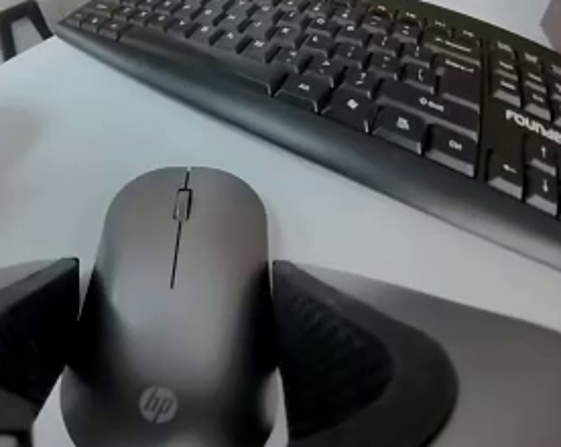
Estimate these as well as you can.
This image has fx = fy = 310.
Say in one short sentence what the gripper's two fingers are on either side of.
The gripper's fingers are on either side of a computer mouse.
Estimate depth: the grey computer mouse seen at <175, 326>. Report lengths in cm. Number only.
8.4
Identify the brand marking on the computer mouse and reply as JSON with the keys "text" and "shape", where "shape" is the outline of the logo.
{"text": "hp", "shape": "circle"}
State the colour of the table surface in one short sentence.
The table surface is white.
Identify whichever of point <51, 210> and the black keyboard seen at <391, 84> lies farther from the camera.
black keyboard seen at <391, 84>
